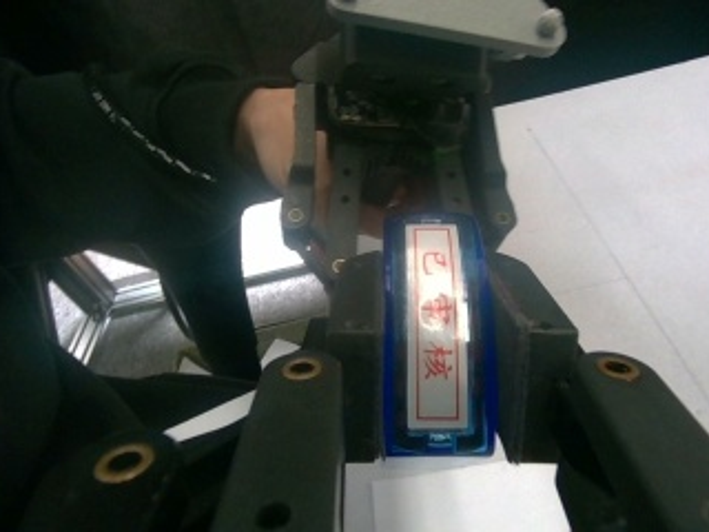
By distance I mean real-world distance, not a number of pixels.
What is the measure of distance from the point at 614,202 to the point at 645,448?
341 millimetres

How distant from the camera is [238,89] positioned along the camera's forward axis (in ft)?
0.86

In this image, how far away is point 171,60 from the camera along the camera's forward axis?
28.3cm

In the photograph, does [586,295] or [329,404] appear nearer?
[329,404]

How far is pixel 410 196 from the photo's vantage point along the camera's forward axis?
18.6 centimetres

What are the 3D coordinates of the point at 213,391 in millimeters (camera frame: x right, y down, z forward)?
(-105, 95, 371)

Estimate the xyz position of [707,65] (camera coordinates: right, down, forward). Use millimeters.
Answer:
(337, -192, 434)

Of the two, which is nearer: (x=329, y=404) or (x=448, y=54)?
(x=329, y=404)

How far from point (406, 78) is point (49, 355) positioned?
0.987ft

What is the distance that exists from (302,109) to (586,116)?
14.03 inches

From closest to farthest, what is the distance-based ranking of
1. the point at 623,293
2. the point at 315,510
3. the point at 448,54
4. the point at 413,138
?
1. the point at 315,510
2. the point at 448,54
3. the point at 413,138
4. the point at 623,293

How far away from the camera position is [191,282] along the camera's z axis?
457mm

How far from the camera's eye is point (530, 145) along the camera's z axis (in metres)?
0.42

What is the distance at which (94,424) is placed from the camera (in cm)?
31.2

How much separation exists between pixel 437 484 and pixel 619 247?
199 millimetres

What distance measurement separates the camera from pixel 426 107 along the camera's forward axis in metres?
0.17

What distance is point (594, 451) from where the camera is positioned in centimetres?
6.0

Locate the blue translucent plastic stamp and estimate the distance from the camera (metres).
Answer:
(439, 435), 0.084 metres

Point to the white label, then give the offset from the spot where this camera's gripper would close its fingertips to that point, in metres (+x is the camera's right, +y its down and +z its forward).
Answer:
(439, 333), offset (-0.001, 0.006, -0.024)
